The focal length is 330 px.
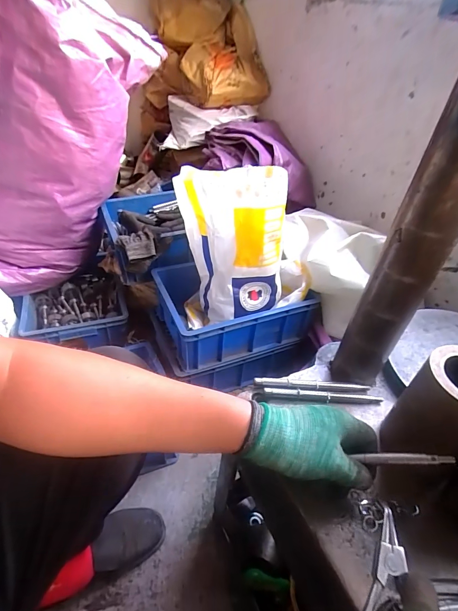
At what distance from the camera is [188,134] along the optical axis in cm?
129.4

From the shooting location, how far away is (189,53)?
123.1 centimetres

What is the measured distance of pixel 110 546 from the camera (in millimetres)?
601

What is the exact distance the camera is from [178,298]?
101.6 cm

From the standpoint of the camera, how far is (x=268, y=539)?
2.049 ft

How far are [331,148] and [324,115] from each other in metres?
0.244

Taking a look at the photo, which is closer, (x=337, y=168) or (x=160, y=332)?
(x=160, y=332)

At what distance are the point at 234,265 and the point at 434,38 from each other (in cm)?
70.1

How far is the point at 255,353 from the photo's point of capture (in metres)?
0.919

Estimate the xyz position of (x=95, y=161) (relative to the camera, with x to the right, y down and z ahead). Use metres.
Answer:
(-0.343, -0.367, 0.864)

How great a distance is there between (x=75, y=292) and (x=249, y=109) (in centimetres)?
94.0

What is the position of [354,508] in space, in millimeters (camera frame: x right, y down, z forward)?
(133, 217, 344)

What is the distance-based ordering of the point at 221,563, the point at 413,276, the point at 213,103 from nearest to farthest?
the point at 413,276
the point at 221,563
the point at 213,103

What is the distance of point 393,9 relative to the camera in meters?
0.859

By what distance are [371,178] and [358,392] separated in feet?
2.723

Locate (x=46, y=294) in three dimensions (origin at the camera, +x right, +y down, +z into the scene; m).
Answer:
(-0.606, -0.035, 1.088)

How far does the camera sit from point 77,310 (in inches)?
41.61

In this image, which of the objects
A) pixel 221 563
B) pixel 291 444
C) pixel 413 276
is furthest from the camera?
pixel 221 563

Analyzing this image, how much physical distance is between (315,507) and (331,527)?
23mm

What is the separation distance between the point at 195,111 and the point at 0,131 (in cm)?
73.0

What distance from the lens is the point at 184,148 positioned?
1.306 meters

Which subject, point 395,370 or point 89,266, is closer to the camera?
point 395,370

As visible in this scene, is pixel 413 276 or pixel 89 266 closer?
pixel 413 276
